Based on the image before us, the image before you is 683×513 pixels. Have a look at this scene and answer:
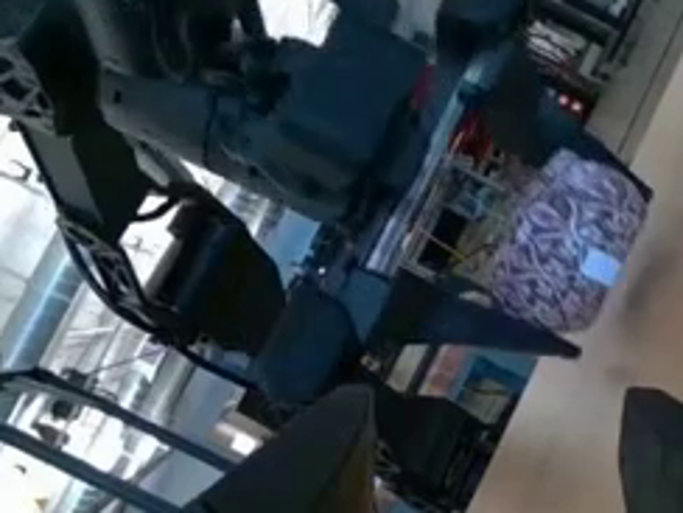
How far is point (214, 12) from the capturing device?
1.004 ft

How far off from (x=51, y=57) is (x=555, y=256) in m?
0.204

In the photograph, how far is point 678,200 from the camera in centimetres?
32.4

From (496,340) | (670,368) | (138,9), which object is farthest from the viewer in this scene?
(496,340)

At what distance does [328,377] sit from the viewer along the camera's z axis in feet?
1.069

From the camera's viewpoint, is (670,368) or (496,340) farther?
(496,340)

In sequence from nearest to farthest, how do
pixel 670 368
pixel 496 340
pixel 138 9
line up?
pixel 670 368 < pixel 138 9 < pixel 496 340

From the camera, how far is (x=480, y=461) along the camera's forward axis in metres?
0.751

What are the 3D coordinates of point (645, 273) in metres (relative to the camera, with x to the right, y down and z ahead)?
(0.111, 0.006, 0.322)

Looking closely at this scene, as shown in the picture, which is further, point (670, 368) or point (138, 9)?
point (138, 9)

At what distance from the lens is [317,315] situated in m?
0.325

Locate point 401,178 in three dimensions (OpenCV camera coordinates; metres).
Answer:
(0.023, -0.029, 0.337)

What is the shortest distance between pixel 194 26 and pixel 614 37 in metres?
5.751

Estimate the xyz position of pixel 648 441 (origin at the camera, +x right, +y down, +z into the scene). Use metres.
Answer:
(0.032, 0.019, 0.092)

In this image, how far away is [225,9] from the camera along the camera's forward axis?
1.021 feet

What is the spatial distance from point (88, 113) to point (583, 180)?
21.2cm

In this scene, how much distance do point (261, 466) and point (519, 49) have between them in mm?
285

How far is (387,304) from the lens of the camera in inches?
12.87

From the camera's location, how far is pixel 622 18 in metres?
5.508

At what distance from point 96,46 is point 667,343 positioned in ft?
0.710

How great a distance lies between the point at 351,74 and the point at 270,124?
0.115ft

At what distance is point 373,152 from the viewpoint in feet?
1.072
